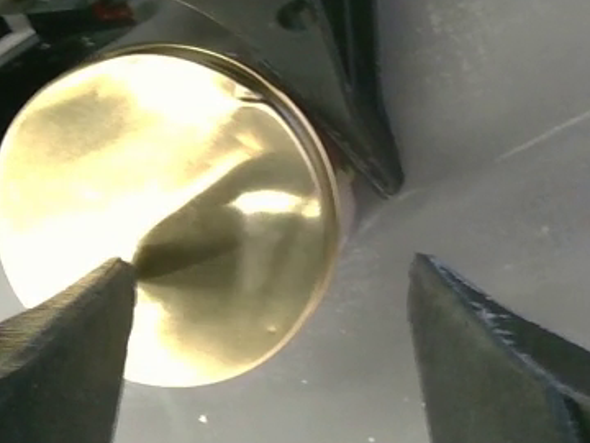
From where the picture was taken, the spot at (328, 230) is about 5.7 in away.
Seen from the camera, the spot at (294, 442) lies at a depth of 9.3 in.
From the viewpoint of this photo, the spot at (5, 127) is 7.2 in away.
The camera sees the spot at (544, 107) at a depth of 7.3 in.
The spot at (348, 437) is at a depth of 9.0 in.
